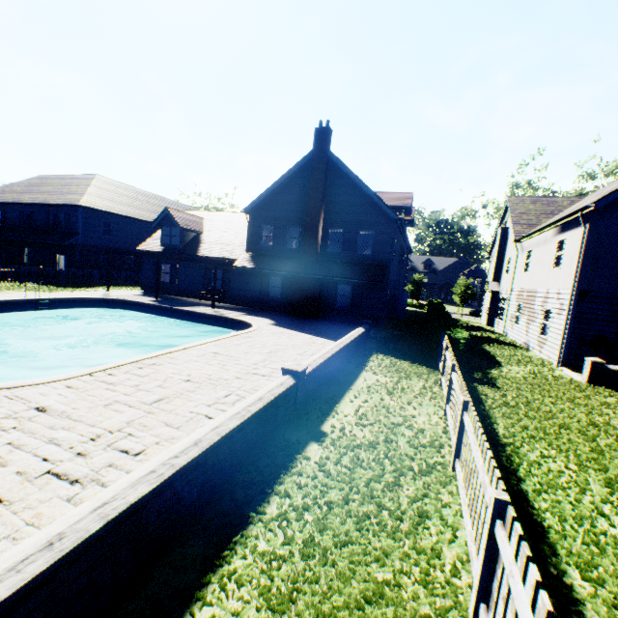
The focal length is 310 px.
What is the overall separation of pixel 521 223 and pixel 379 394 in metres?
22.6

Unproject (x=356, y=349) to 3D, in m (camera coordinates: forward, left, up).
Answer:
(12.55, -1.94, -1.63)

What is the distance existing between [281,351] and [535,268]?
54.6 feet

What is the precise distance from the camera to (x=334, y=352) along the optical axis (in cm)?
900

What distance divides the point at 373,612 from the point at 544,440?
5791 mm

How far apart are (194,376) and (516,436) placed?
25.0ft

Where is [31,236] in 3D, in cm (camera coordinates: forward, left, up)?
(2953, 2653, 697)

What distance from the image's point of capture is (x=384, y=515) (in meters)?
4.00

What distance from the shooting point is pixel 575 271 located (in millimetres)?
13250

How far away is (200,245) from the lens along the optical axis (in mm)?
24875

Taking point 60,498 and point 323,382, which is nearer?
point 60,498

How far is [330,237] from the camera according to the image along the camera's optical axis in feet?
87.0

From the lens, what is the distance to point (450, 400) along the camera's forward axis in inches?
280

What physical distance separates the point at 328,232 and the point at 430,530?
18.3 meters

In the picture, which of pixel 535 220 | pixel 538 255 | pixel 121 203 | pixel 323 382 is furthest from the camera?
pixel 121 203

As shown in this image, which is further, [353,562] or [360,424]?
[360,424]

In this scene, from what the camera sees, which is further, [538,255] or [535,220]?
[535,220]

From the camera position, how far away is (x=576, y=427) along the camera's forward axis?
7418 millimetres

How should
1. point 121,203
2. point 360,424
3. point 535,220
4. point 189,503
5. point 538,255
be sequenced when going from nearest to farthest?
point 189,503 < point 360,424 < point 538,255 < point 535,220 < point 121,203

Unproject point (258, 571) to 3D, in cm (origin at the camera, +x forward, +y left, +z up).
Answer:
(312, 51, -264)

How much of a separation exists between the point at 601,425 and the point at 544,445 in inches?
113

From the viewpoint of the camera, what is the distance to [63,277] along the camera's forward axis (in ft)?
81.7

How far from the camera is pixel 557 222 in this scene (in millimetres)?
15227
